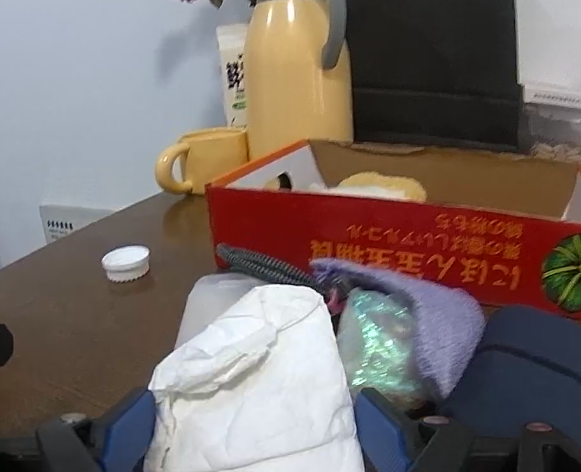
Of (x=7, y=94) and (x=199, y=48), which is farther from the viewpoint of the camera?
(x=7, y=94)

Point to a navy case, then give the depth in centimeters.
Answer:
(535,366), 19.6 centimeters

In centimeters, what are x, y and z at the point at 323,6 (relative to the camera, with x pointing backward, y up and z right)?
(-54.3, 28.8, 4.5)

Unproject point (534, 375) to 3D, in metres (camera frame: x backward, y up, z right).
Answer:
(-0.190, -0.061, 0.113)

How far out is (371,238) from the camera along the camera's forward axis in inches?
12.98

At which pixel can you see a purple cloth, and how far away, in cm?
(436, 328), 18.7 cm

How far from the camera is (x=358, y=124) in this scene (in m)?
0.68

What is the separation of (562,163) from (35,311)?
1.741 feet

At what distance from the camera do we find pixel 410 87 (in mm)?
632

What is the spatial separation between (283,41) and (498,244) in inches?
14.55

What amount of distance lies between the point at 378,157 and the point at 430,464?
48.6 cm

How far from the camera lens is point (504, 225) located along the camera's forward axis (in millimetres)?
288

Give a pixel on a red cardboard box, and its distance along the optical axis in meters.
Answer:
[382, 242], 0.328 meters

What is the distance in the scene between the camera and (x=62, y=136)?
1.14m

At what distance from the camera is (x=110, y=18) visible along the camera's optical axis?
95.0 centimetres

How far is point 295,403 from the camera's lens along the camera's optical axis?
13.2cm

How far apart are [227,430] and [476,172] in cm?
45.1

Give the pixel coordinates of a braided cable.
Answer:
(261,264)

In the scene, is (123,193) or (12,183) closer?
(123,193)

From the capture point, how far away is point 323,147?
1.823ft

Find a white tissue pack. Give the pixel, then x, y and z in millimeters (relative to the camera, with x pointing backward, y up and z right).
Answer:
(255, 385), at (-136, -44, -10)

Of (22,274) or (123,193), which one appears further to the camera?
(123,193)
